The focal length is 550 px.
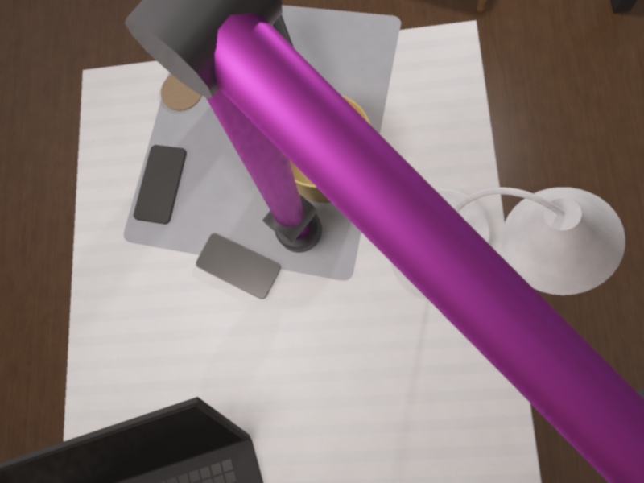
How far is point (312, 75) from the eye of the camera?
0.30 m

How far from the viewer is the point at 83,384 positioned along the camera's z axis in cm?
96.4

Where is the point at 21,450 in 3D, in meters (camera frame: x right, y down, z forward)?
(-1.023, 0.711, 1.869)

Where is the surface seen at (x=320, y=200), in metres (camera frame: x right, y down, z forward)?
(-0.002, -0.073, 0.966)

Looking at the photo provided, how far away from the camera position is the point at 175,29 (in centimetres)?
28.6

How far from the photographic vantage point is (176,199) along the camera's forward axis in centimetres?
102.2

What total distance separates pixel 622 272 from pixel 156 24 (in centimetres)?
181.6

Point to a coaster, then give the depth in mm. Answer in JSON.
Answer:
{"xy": [178, 95], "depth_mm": 1067}

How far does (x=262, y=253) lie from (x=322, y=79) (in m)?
0.69

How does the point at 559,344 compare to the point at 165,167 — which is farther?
the point at 165,167

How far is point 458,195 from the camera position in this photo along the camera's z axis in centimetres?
93.8

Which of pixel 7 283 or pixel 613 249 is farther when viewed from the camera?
pixel 7 283

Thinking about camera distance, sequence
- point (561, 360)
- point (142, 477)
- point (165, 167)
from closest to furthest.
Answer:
point (561, 360)
point (142, 477)
point (165, 167)

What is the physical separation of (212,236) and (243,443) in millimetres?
358

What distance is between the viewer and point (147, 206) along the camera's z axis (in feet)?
3.33

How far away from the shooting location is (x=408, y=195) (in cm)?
29.2

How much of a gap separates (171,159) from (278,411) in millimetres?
499

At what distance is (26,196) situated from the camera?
82.36 inches

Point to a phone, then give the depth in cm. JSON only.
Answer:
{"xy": [238, 266], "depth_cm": 96.8}
